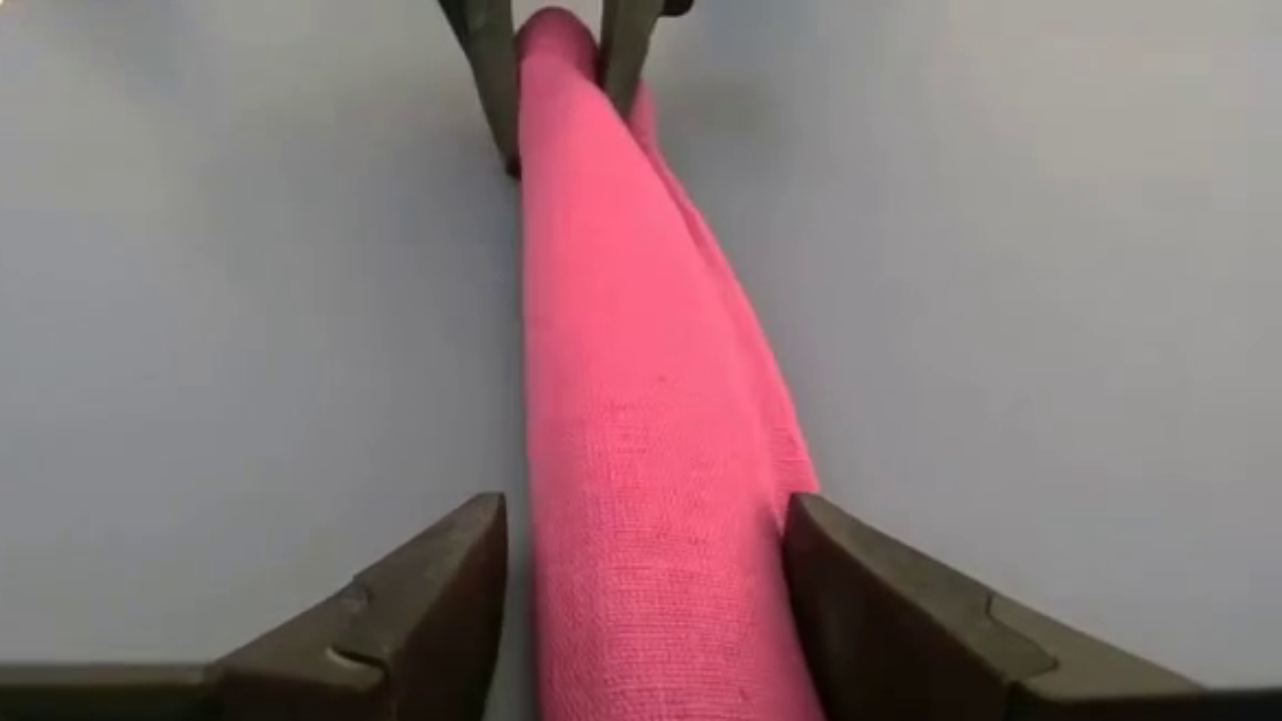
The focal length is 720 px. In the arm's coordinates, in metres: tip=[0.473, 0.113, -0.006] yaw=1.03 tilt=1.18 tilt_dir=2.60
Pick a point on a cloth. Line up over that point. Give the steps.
Cloth: at (665, 445)
Spot straight below the gripper: (652, 518)
Error right in the image ≈ 0.002 m
Error up in the image ≈ 0.010 m
Image right, in the arm's axes = (cos(yaw), sin(yaw)) = (cos(1.03), sin(1.03)) = (0.515, 0.857)
Image up, in the arm's axes = (-sin(yaw), cos(yaw)) = (-0.857, 0.515)
Move = error right × image right + error up × image up = 0.002 × (0.515, 0.857) + 0.010 × (-0.857, 0.515) = (-0.008, 0.007) m
New position = tip + move = (0.473, 0.113) + (-0.008, 0.007) = (0.465, 0.120) m
Length of the move = √((-0.008)² + 0.007²) = 0.011 m
Already lined up (within 0.02 m)? 0.011 < 0.02, so yes
